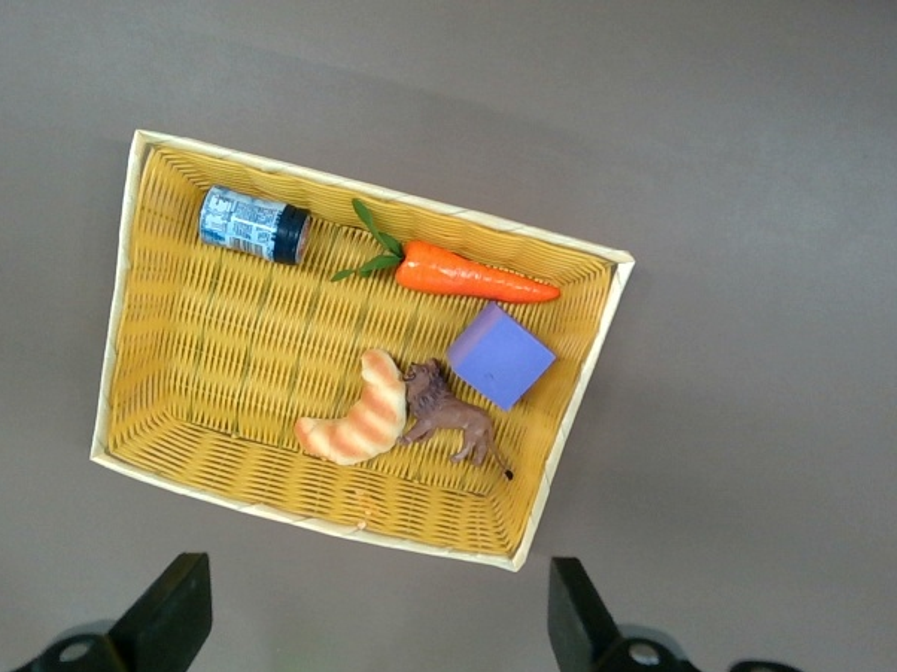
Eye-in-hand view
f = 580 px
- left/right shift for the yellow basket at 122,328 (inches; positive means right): -9
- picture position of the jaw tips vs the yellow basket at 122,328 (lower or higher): lower
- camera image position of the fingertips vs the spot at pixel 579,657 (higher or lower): higher
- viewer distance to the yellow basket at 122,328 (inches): 18
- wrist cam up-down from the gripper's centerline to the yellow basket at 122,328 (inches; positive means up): +2
